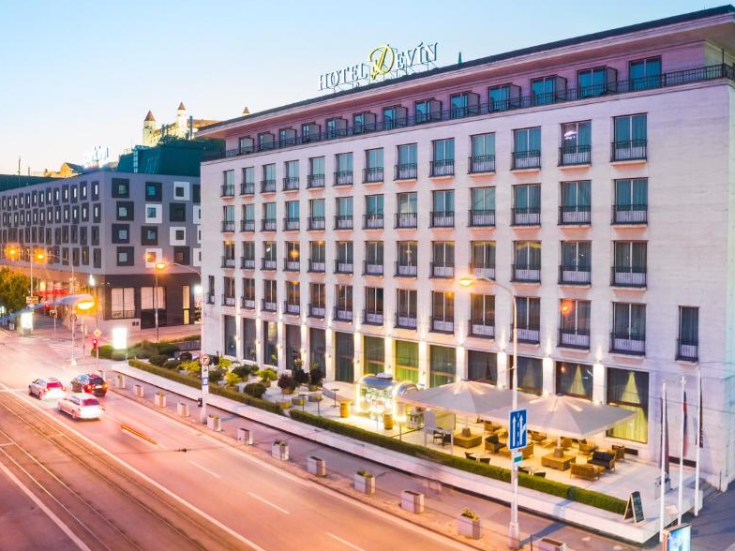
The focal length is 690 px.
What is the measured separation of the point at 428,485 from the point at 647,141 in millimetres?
21852

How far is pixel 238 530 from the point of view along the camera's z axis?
95.0 feet

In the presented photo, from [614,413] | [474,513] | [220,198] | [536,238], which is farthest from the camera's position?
[220,198]

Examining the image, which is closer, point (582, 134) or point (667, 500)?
point (667, 500)

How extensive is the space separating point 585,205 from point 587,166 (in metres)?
2.28

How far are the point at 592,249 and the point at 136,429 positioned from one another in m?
31.2

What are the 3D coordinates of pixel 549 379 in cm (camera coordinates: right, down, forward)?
(1111, 637, 4154)

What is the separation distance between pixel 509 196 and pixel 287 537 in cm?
2543

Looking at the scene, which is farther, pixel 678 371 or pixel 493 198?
pixel 493 198

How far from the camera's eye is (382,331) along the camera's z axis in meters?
52.9

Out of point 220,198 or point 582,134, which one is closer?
point 582,134

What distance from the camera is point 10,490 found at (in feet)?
112

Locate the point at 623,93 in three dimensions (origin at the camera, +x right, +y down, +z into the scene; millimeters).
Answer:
(14428, -10266, 38341)

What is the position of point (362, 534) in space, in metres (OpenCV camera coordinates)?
(-0.20, 10.75, 28.64)

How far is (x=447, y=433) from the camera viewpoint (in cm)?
3978

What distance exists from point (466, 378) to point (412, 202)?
44.1 feet

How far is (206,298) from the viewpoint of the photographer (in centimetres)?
7260

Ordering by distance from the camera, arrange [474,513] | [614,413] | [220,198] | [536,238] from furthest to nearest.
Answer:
1. [220,198]
2. [536,238]
3. [614,413]
4. [474,513]

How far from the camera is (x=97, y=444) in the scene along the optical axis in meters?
42.4

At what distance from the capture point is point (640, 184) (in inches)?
1493

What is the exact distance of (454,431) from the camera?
4035 centimetres

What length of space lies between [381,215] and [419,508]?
88.3 ft

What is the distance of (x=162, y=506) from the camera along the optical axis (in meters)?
31.8
